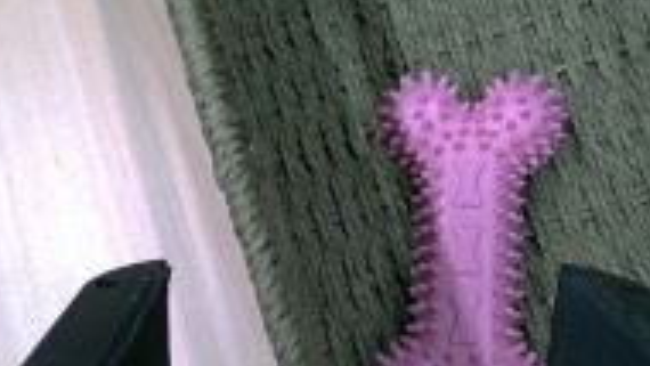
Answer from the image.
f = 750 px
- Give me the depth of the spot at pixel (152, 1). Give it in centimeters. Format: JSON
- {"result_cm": 29.4}
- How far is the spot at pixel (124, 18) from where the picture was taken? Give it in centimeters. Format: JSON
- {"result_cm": 29.3}
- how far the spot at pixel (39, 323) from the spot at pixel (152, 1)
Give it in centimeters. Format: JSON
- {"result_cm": 13.0}
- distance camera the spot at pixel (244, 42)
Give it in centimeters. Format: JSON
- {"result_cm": 27.9}
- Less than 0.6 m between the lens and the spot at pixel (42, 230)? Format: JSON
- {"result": true}
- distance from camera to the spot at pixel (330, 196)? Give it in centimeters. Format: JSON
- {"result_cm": 26.1}
